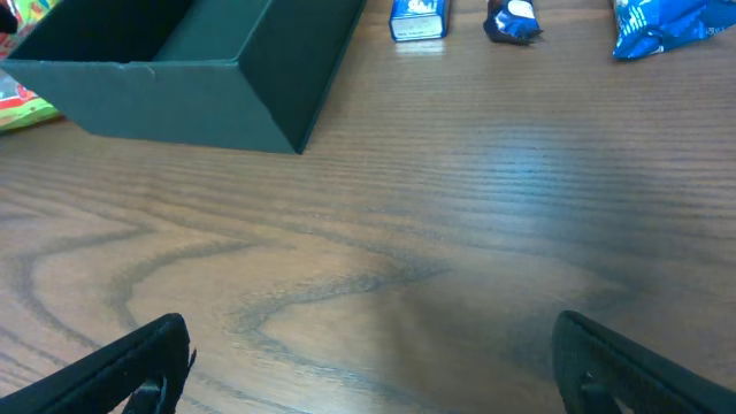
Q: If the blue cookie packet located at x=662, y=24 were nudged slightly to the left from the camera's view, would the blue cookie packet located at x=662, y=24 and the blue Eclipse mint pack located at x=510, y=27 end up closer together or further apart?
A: Closer together
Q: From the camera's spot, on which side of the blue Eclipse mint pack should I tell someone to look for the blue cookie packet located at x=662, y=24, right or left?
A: Right
